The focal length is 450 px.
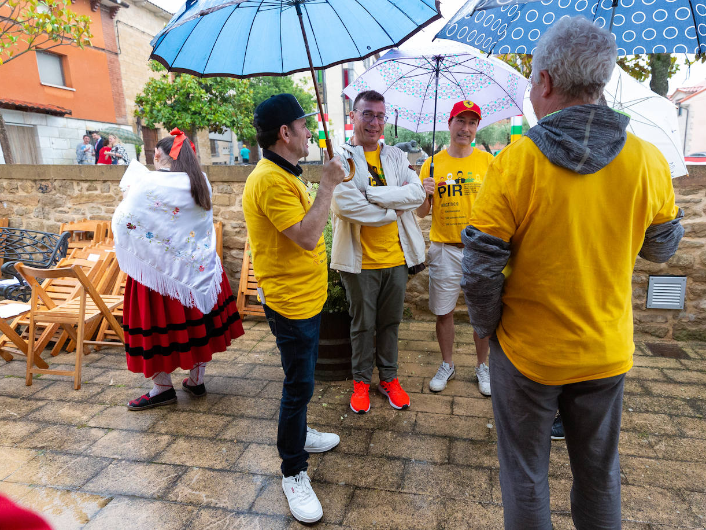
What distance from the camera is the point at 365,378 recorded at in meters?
3.10

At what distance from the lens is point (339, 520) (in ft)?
6.91

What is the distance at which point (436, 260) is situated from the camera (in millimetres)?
3261

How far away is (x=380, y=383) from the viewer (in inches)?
127

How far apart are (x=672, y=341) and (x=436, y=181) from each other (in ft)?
9.54

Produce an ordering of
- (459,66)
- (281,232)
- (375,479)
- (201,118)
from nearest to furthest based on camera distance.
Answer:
(281,232), (375,479), (459,66), (201,118)

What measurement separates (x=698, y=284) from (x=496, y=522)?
332 cm

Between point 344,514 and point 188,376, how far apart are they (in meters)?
1.93

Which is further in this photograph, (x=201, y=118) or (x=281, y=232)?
(x=201, y=118)

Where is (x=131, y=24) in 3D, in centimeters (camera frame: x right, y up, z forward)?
(-1010, 1095, 2056)

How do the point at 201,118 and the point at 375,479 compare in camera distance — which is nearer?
the point at 375,479

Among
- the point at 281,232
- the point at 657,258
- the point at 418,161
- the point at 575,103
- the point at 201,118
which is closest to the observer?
the point at 575,103

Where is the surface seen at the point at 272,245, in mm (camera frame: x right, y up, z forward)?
(-364, 90, 2029)

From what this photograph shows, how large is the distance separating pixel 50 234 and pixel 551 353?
18.4 ft

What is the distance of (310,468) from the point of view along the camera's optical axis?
2.48m

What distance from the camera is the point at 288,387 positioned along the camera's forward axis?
2099 millimetres

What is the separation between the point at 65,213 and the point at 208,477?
449cm

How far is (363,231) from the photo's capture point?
2.94 metres

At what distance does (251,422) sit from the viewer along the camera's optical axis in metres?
2.95

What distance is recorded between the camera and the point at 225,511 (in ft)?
7.16

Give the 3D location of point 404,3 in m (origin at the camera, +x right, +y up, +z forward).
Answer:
(0.26, 1.30, 2.25)

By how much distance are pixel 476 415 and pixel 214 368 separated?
2.16 meters
